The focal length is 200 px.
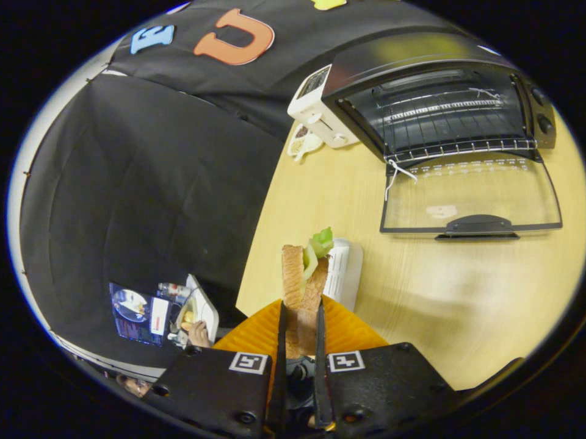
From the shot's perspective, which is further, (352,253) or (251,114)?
(251,114)

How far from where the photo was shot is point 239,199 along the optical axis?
92.5cm

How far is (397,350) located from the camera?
58 mm

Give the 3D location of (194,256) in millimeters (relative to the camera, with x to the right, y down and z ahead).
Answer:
(-491, 208, 893)

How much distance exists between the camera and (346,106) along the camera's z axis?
21.3 centimetres

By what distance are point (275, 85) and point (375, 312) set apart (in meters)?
0.816

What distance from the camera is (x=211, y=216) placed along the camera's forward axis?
891 mm

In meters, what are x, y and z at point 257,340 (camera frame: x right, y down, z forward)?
(-0.019, 0.071, 0.084)

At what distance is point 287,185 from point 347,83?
0.383m

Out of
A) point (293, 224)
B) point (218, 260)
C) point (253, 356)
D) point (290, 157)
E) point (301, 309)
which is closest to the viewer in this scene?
point (253, 356)

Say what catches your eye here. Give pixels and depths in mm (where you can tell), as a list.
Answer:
- orange plate (253,332): 92 mm
- toaster oven (441,104)
- sandwich (301,287): 131 mm

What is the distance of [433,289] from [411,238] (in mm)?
93

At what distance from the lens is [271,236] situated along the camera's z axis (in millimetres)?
519

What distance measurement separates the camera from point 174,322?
0.672 m

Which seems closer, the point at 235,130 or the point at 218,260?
the point at 235,130

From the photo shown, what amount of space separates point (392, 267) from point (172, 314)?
0.910 metres

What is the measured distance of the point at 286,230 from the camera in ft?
1.578

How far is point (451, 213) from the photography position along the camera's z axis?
218mm
